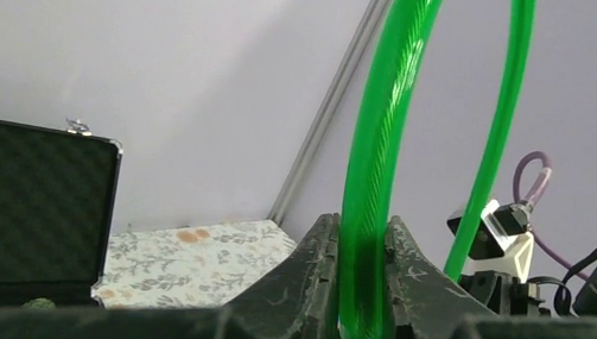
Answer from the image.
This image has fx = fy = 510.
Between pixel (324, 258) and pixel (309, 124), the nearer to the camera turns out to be pixel (324, 258).
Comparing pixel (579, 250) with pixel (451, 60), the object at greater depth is pixel (451, 60).
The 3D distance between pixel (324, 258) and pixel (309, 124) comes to 104.3 centimeters.
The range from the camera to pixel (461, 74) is 94.0 centimeters.
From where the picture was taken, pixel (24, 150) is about 68.2 centimeters away.
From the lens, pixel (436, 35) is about 97.3 centimeters away.
